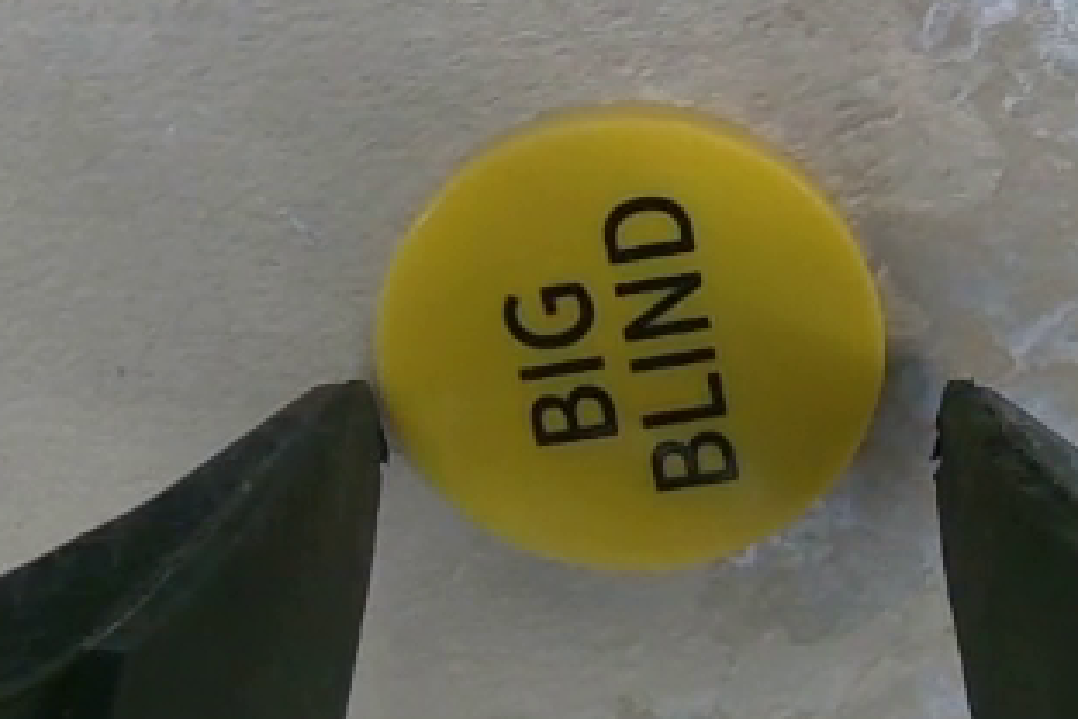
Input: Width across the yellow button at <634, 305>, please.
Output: 50 mm
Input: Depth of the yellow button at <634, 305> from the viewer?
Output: 145 mm
